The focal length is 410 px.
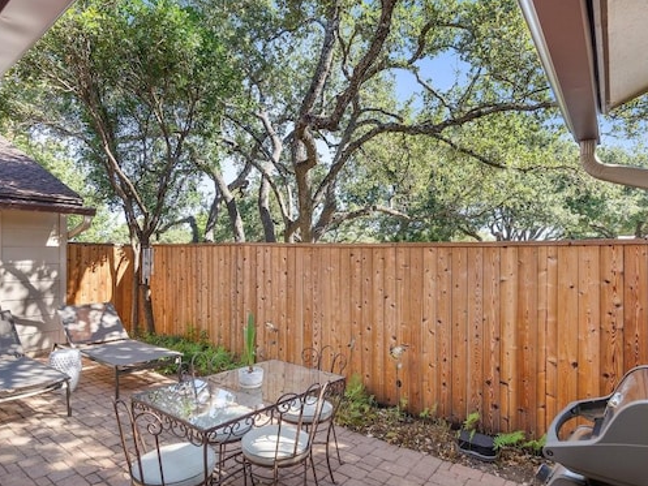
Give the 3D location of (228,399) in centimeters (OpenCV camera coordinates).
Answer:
(-69, 114, 296)

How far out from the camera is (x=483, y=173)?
8.45m

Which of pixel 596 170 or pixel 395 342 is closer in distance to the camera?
pixel 596 170

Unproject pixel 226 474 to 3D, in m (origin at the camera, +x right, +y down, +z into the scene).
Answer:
(-0.72, 1.71, 2.98)

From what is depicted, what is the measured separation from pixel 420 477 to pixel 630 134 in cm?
619

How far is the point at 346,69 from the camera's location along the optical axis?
7.94 meters

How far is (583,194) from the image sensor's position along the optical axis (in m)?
10.5

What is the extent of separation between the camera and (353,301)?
454 cm

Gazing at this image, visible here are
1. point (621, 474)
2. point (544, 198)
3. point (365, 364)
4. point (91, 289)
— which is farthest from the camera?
point (544, 198)

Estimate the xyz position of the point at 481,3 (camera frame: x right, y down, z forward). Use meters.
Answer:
(2.27, -3.44, 6.02)

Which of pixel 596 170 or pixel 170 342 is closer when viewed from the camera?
pixel 596 170

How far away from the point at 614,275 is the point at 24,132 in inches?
396

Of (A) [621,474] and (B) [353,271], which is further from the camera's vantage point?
(B) [353,271]

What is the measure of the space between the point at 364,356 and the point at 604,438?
3170 millimetres

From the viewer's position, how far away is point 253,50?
8.12 meters

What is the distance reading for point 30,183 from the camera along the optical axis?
254 inches

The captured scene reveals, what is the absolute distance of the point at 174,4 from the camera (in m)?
5.28

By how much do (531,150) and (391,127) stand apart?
2.59 m

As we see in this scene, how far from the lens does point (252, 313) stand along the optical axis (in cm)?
556

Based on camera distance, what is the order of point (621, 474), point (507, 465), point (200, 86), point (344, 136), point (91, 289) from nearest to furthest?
point (621, 474), point (507, 465), point (200, 86), point (91, 289), point (344, 136)

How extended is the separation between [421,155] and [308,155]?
10.4 feet

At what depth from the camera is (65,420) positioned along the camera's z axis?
3.93 meters

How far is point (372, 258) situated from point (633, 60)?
10.1 ft
